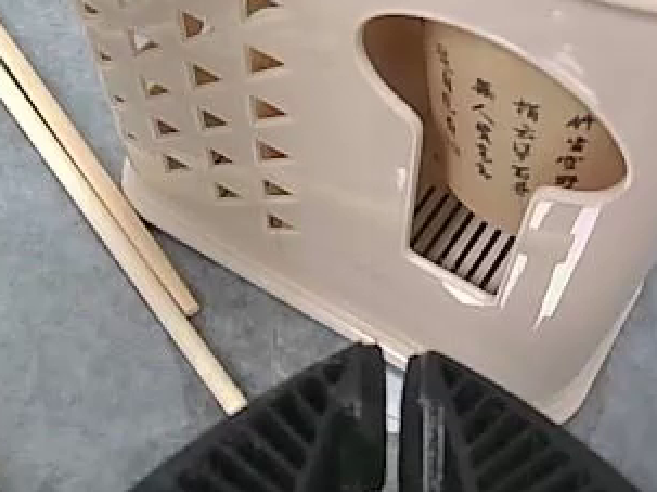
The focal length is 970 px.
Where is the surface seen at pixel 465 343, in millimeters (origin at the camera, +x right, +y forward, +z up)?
(34, 243, -24)

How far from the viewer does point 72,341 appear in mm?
264

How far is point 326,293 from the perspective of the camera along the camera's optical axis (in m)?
0.262

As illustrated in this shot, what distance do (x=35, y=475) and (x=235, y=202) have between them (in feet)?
0.260

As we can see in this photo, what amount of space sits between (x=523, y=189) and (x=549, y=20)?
0.054 metres

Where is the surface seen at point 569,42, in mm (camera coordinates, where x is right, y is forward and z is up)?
(33, 130, 28)

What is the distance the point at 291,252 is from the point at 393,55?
0.091 meters

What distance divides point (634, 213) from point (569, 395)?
10.1 cm

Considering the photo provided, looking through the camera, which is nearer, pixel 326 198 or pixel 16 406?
pixel 326 198

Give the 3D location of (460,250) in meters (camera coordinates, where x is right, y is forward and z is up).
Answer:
(0.029, 0.213, -0.001)

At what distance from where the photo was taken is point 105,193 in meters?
0.281

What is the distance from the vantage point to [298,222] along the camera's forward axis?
239 mm

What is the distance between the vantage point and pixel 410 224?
0.211m

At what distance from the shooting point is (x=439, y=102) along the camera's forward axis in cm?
17.9

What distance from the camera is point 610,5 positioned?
0.120 meters

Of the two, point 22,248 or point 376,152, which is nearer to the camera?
point 376,152

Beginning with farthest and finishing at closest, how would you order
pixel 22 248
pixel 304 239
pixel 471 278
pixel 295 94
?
pixel 22 248 > pixel 304 239 > pixel 471 278 > pixel 295 94

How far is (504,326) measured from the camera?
224 millimetres

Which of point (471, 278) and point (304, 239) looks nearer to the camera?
point (471, 278)

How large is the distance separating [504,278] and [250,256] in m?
0.086

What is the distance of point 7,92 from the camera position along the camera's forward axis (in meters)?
0.296

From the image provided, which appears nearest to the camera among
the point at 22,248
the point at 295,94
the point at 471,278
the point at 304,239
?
the point at 295,94

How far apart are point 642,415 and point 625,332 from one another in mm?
23
